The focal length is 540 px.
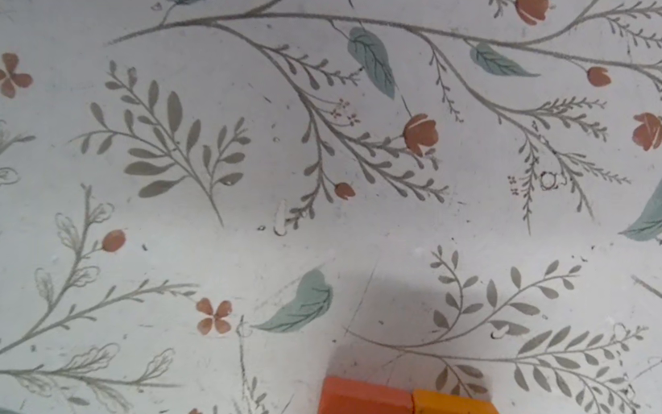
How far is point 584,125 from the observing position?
6.86 inches

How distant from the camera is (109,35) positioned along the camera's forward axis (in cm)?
18.6

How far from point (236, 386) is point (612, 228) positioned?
0.450ft

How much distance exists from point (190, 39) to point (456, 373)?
0.133 m

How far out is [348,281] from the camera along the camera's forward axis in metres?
0.182

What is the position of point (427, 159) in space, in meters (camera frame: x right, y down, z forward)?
(0.032, -0.014, 0.179)

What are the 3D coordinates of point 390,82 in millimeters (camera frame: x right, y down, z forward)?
(20, -37, 179)

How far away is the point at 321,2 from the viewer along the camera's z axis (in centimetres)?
18.0

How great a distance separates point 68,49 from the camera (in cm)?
18.7

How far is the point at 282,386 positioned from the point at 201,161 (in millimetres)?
74

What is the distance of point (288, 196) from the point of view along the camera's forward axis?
183 millimetres

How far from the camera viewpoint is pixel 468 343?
179 millimetres

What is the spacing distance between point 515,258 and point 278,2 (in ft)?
0.358

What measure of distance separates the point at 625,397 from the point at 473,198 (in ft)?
0.284

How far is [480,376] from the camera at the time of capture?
0.587 ft

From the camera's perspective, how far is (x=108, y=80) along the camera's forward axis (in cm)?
18.6

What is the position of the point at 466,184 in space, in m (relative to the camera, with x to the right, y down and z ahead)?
(0.045, -0.007, 0.178)

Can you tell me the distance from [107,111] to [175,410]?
9.3 cm
